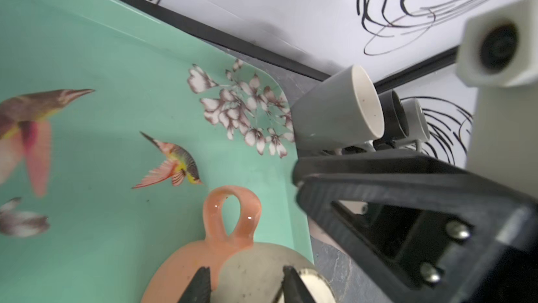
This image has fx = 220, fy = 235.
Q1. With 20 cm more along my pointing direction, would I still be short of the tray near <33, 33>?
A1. No

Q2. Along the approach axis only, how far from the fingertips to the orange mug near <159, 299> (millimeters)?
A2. Roughly 15 mm.

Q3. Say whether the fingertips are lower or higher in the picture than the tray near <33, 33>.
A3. The fingertips are lower in the picture.

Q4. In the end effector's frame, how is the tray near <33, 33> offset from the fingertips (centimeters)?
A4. Move the gripper 13.0 cm left, 8.8 cm up and 8.6 cm forward.

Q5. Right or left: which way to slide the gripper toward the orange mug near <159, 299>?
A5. Left, that's it.

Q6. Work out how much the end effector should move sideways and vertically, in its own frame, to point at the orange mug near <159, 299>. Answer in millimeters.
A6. Move 51 mm left and 42 mm down.

